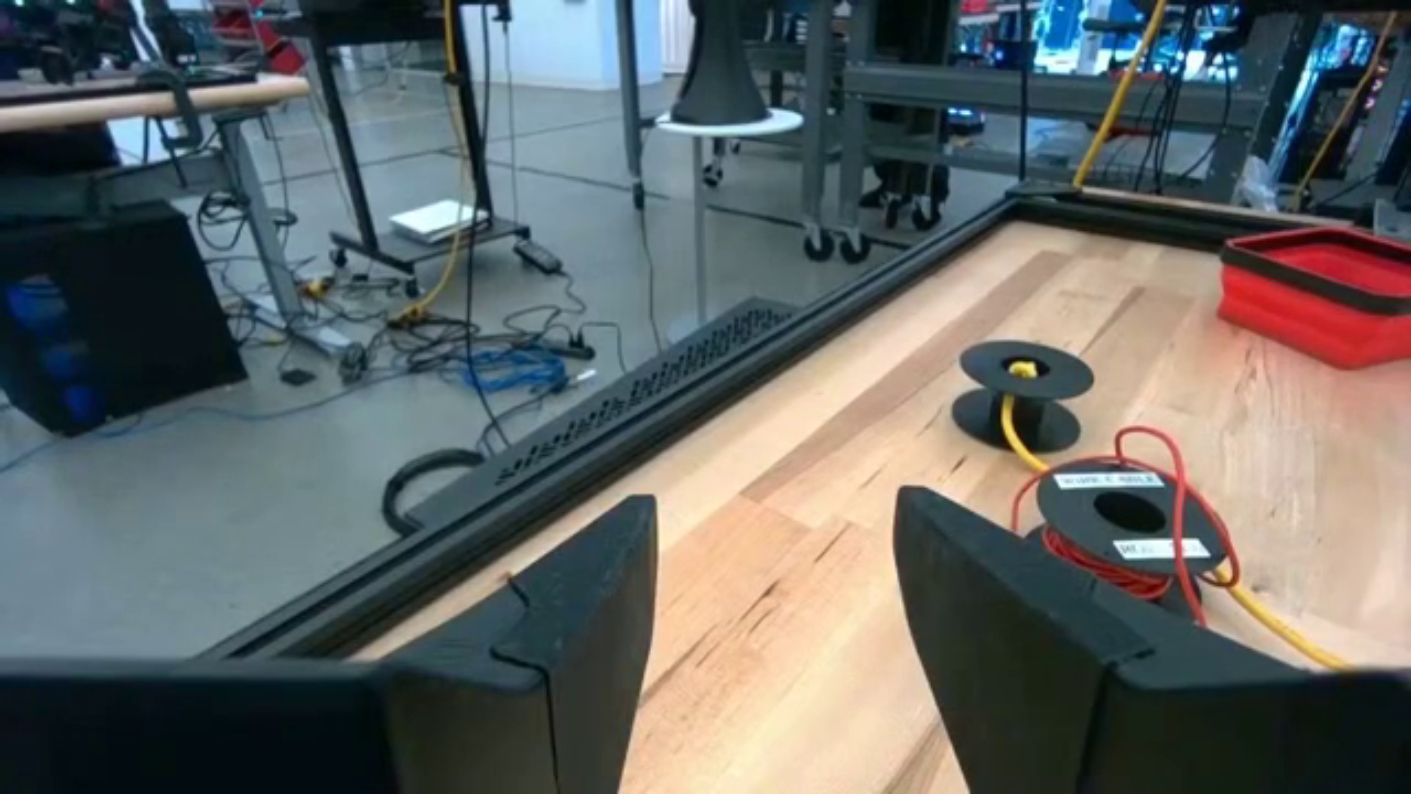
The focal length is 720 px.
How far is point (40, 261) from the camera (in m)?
1.682
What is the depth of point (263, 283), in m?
2.404
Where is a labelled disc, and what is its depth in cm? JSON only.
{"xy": [1065, 376], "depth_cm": 36.8}
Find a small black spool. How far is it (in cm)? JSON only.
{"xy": [1046, 422], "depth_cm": 39.2}
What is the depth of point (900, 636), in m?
0.272
